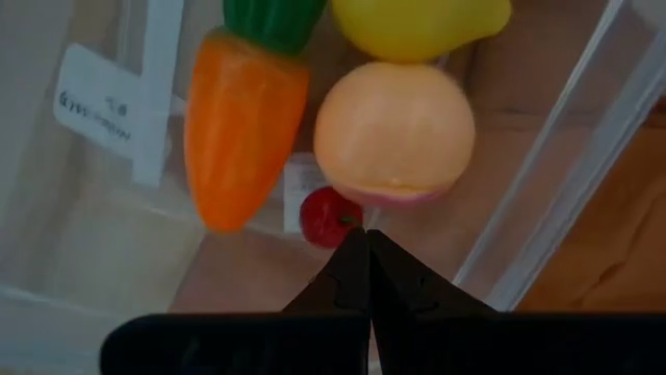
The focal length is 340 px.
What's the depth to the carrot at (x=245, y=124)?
10.1 centimeters
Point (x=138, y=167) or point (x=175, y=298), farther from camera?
point (x=175, y=298)
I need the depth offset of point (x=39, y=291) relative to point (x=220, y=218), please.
5.8 centimeters
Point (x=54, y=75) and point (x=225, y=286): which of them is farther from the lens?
point (x=225, y=286)
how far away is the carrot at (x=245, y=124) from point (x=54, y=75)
9.2 centimeters
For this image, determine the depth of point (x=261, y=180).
11.2 centimeters
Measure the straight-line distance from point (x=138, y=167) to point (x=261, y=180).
7.3 centimeters
